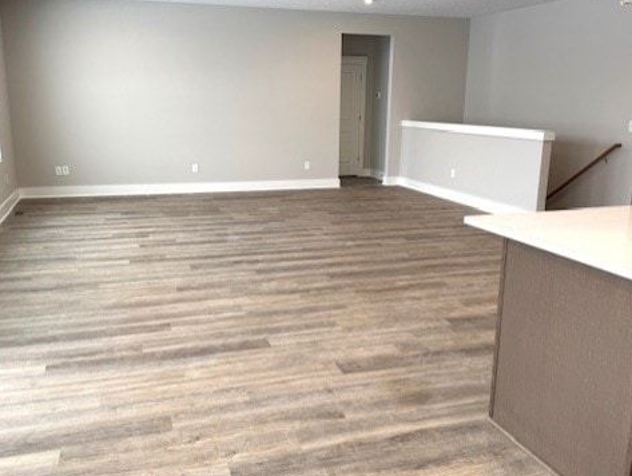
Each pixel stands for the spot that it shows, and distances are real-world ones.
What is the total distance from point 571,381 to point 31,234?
5410mm

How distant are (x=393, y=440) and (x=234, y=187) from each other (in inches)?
260

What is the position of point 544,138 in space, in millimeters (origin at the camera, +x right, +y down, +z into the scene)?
(2525, -1102, 6292)

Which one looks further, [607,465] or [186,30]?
[186,30]

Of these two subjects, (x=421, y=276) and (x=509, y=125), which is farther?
(x=509, y=125)

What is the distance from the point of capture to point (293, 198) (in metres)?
8.13

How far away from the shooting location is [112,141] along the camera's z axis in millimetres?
8039

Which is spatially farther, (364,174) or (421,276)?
(364,174)

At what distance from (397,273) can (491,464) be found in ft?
8.23

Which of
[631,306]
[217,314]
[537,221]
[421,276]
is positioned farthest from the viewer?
[421,276]

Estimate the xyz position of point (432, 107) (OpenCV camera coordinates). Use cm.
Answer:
(192, -215, 936)

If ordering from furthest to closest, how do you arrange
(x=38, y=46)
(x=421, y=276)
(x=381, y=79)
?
1. (x=381, y=79)
2. (x=38, y=46)
3. (x=421, y=276)

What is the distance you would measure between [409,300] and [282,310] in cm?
93

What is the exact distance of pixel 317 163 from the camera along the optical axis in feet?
29.4

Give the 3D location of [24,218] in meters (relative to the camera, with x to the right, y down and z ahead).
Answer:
(-3.39, -0.23, 6.59)

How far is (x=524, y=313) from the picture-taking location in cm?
231

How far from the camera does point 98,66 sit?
25.5 ft

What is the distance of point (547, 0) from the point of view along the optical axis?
735 centimetres

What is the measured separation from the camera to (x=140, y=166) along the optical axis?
8.21 meters

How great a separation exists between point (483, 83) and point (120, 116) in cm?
556

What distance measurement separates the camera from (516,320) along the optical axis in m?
2.35

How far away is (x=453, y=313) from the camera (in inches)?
151

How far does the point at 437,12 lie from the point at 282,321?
6.63m
